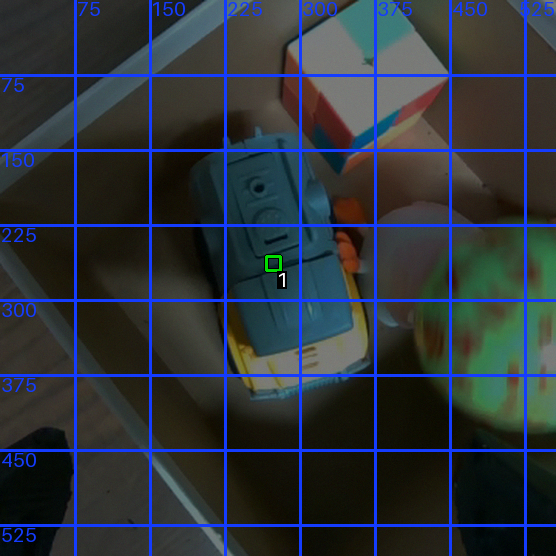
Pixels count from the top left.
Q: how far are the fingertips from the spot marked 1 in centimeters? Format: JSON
{"value_cm": 9.2}
